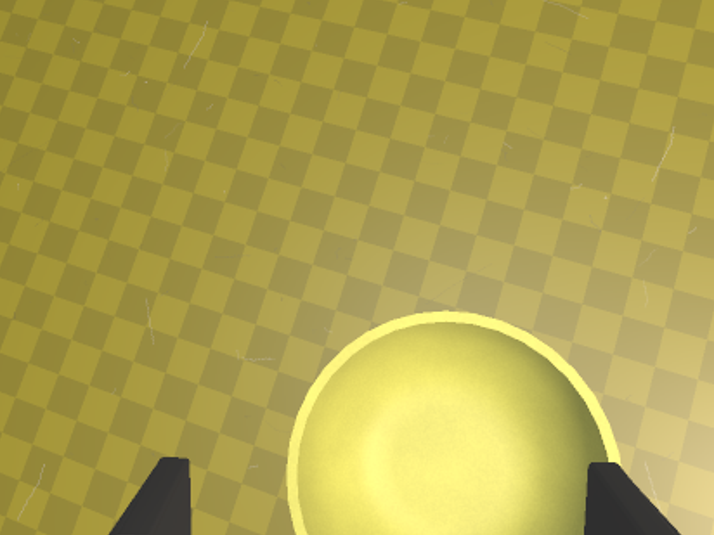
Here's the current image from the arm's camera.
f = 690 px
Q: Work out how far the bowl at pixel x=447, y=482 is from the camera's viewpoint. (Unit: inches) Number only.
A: 8.4
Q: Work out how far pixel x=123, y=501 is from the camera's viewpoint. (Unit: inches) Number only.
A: 9.1
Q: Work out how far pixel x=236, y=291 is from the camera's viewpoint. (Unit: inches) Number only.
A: 9.3
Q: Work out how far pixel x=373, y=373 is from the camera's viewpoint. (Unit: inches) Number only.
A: 8.3
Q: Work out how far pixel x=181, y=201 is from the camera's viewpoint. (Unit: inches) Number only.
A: 9.6
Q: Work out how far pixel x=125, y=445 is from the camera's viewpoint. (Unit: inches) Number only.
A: 9.2
